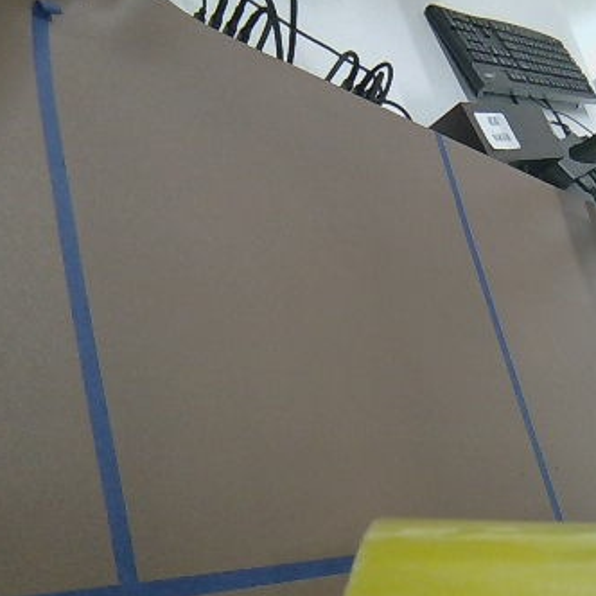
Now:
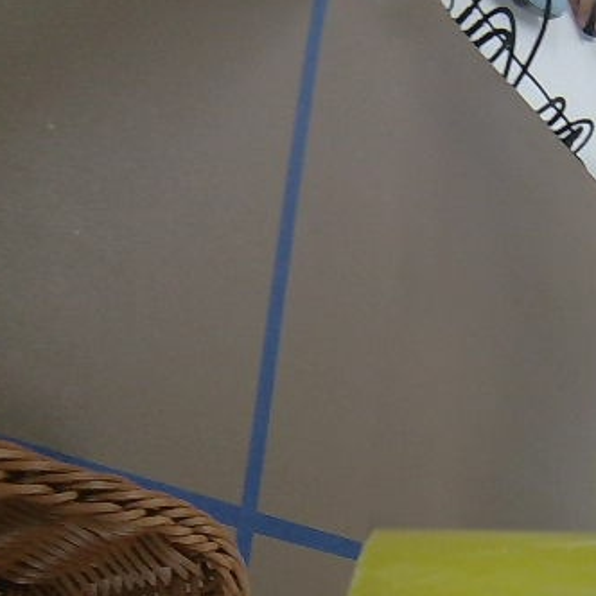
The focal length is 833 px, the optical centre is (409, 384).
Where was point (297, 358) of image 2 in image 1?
[130, 418]
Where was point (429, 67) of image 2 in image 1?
[181, 77]
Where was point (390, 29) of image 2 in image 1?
[122, 56]
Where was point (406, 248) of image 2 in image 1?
[216, 265]
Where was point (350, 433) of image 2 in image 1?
[217, 467]
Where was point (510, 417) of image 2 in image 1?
[389, 383]
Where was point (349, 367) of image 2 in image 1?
[192, 404]
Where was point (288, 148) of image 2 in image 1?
[47, 217]
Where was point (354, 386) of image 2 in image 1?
[205, 421]
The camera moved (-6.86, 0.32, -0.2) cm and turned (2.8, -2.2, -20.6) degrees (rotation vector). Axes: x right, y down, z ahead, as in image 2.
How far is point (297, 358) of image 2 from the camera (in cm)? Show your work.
In image 1: (130, 418)
Lens distortion: small
Corrected for the turn = (130, 418) rotated by (-2.8, 2.2, 20.6) degrees = (163, 364)
Disparity in x = 163 - 297 = -134 px
Pixels from centre = 163 - 409 = -246 px
Depth = (focal length * move right - pixels from centre * move ahead) / disparity = (833 * (-6.86) - (-246) * (-0.2)) / (-134) = (-5714.38 - 49.2) / (-134) = -5763.58 / (-134) = 43.0 cm
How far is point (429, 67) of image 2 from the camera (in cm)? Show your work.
In image 1: (181, 77)
Lens distortion: small
Corrected for the turn = (181, 77) rotated by (-2.8, 2.2, 20.6) degrees = (330, 71)
Disparity in x = 330 - 429 = -99 px
Pixels from centre = 330 - 409 = -79 px
Depth = (focal length * move right - pixels from centre * move ahead) / disparity = (833 * (-6.86) - (-79) * (-0.2)) / (-99) = (-5714.38 - 15.8) / (-99) = -5730.18 / (-99) = 57.9 cm
